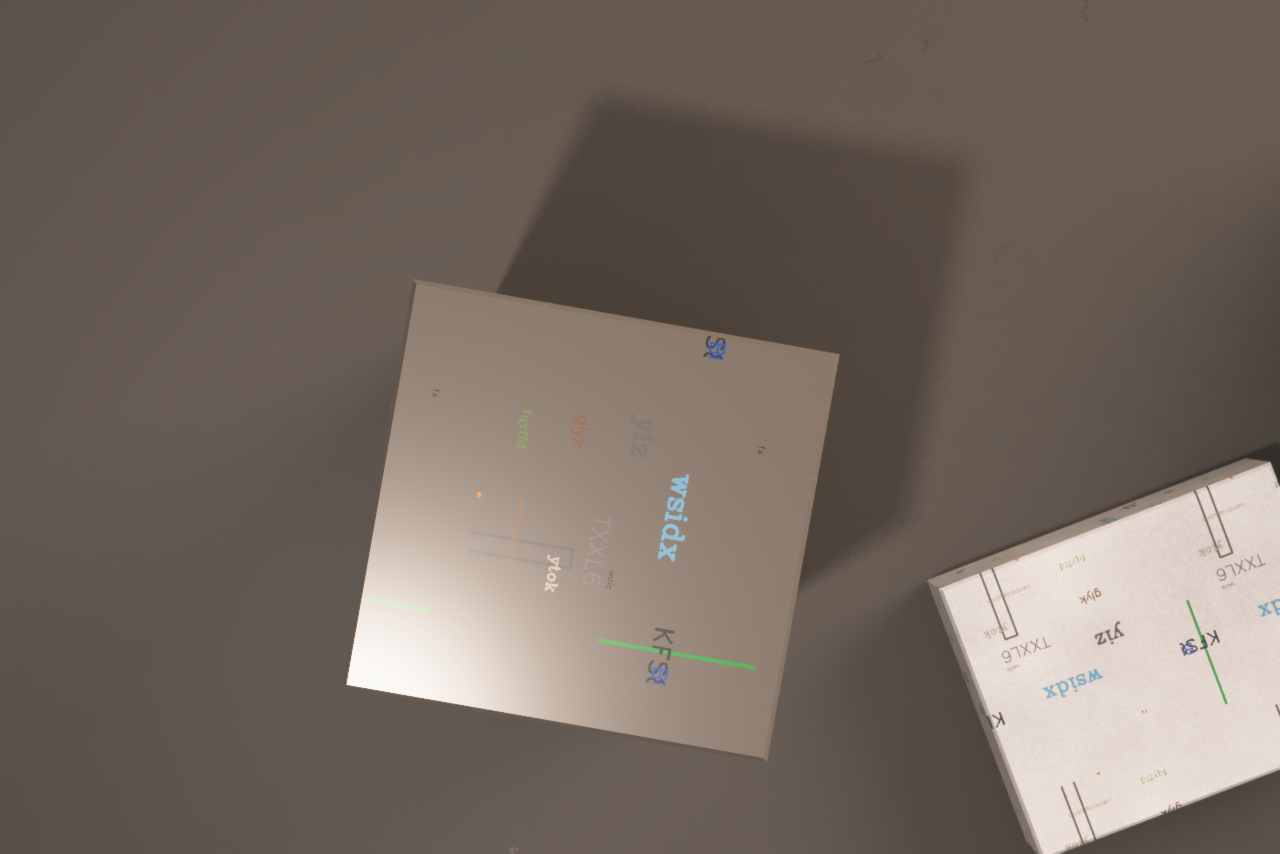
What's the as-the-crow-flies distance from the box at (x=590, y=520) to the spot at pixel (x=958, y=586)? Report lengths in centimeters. about 20.4 centimeters
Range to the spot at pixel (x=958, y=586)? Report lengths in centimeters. about 61.7 centimeters
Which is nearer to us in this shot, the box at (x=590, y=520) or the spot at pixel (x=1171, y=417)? the box at (x=590, y=520)
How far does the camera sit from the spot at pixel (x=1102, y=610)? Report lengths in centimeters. about 61.8 centimeters
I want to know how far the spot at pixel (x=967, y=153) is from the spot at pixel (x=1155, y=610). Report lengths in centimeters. about 12.2 centimeters
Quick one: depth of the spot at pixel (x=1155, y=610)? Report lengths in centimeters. about 61.7 centimeters
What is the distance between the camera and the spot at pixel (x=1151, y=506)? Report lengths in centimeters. about 61.9 centimeters
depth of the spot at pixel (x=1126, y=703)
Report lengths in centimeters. about 61.8 centimeters
